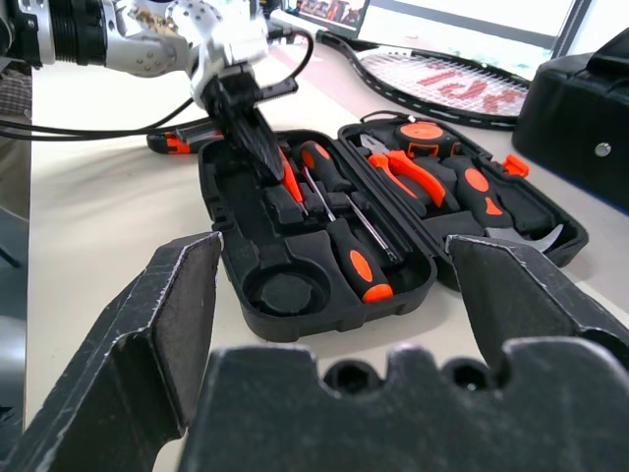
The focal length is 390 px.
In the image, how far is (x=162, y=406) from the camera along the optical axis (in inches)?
2.64

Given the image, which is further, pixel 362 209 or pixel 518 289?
pixel 362 209

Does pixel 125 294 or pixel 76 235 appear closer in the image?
pixel 125 294

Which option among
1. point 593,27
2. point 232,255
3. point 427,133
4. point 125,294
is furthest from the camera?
point 593,27

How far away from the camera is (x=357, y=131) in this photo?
0.44 meters

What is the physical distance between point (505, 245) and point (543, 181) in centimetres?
41.8

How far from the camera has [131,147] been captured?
0.42 m

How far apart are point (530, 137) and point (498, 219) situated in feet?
0.65

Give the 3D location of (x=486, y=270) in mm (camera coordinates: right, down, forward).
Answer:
(38, 8, 85)

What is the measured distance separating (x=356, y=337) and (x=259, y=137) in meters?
0.20

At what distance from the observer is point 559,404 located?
0.04 metres

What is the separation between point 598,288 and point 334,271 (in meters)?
0.21

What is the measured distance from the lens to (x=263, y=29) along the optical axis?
316 millimetres

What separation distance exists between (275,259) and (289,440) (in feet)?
0.78

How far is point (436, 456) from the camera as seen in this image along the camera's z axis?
0.04 m

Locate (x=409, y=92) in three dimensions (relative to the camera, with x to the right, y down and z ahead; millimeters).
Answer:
(153, -216, 600)

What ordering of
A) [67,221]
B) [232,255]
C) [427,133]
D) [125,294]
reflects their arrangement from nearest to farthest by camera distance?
[125,294] < [232,255] < [67,221] < [427,133]

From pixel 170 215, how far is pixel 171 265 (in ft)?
0.93

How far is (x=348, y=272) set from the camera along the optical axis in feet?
0.88

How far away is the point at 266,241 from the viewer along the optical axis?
0.31 metres

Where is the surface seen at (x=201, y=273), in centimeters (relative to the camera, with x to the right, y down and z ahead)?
(-2.4, 0.9, 8.6)

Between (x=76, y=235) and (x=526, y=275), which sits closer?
(x=526, y=275)

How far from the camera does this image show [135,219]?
0.33 meters
